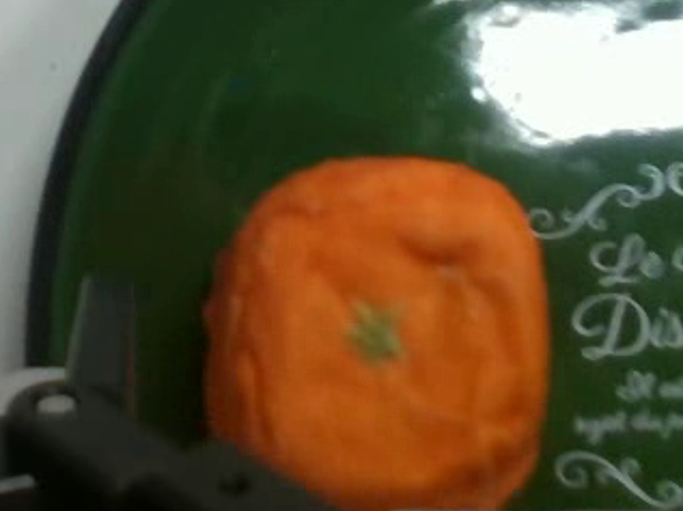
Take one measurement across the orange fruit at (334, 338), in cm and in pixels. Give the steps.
True span ≈ 5.3 cm
Endpoints: (210, 338), (548, 338)
Apparent span = 548 − 210 = 338 px
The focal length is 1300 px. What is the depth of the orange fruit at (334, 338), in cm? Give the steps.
Depth = focal length × true span / apparent span = 1300 × 5.3 / 338 = 20.4 cm
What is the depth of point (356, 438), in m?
0.193
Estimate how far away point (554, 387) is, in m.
0.237
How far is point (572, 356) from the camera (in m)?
0.239
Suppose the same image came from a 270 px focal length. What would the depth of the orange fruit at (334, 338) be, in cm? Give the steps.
Depth = focal length × true span / apparent span = 270 × 5.3 / 338 = 4.2 cm
